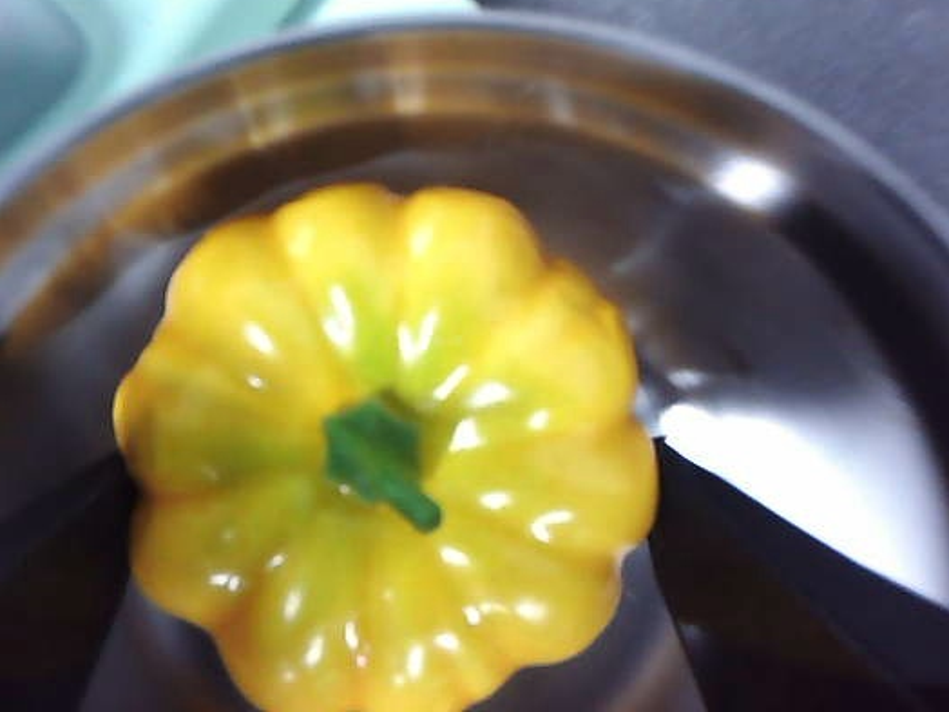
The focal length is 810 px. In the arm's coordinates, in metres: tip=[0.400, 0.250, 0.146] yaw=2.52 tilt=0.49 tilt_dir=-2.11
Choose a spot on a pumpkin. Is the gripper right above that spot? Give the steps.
Pumpkin: at (386, 448)
Going straight down, the gripper lands at: (395, 470)
Offset right in the image: about 0.000 m
Offset up in the image: about 0.005 m
Image right, in the arm's axes = (cos(yaw), sin(yaw)) = (cos(2.52), sin(2.52)) = (-0.813, 0.582)
Image up, in the arm's axes = (-sin(yaw), cos(yaw)) = (-0.582, -0.813)
Move = offset right * image right + offset up * image up = 0.000 * (-0.813, 0.582) + 0.005 * (-0.582, -0.813) = (-0.003, -0.004) m
Target = tip + move = (0.400, 0.250) + (-0.003, -0.004) = (0.397, 0.246) m
Distance to move = sqrt((-0.003)^2 + (-0.004)^2) = 0.005 m
Lined up (within 0.02 m)? 0.005 < 0.02, so yes
